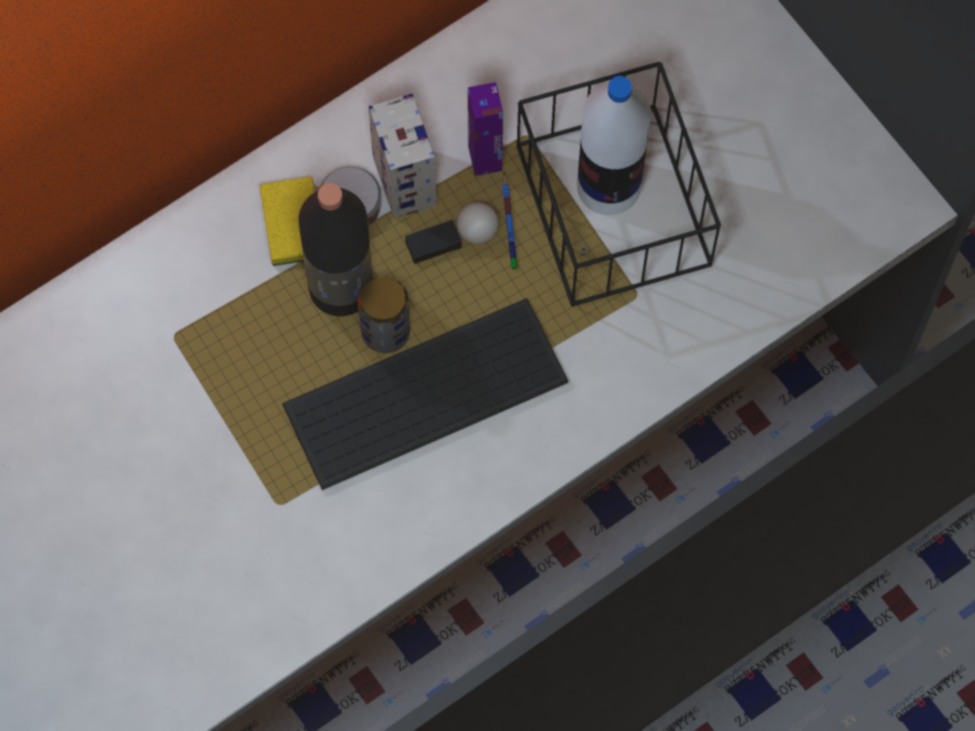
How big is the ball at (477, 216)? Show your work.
True size ~ 5.6 cm
Endpoints: (477, 202), (477, 244)
Size in pixels = 244 - 202 = 42 px
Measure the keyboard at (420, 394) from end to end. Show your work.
True size ~ 35.5 cm
Endpoints: (302, 446), (547, 340)
Size in pixels = sqrt((547 - 302)**2 + (446 - 340)**2) = 267 px
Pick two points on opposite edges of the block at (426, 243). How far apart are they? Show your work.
True size ~ 7.0 cm
Endpoints: (408, 250), (457, 233)
Size in pixels = sqrt((457 - 408)**2 + (250 - 233)**2) = 52 px
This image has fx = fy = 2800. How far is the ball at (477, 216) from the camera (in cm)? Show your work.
Depth = focal length * true size / size in pixels = 2800 * 5.6 / 42 = 373.3 cm
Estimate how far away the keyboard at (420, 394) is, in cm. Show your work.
Depth = focal length * true size / size in pixels = 2800 * 35.5 / 267 = 372.3 cm
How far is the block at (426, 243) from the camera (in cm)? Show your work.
Depth = focal length * true size / size in pixels = 2800 * 7.0 / 52 = 376.9 cm
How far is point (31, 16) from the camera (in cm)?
356.2
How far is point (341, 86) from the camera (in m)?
4.341
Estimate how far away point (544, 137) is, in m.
3.841
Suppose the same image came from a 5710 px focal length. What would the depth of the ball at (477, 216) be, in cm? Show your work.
Depth = focal length * true size / size in pixels = 5710 * 5.6 / 42 = 761.3 cm
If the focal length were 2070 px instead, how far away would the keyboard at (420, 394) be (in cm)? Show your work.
Depth = focal length * true size / size in pixels = 2070 * 35.5 / 267 = 275.2 cm
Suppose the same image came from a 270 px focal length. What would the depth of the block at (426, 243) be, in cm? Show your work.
Depth = focal length * true size / size in pixels = 270 * 7.0 / 52 = 36.3 cm
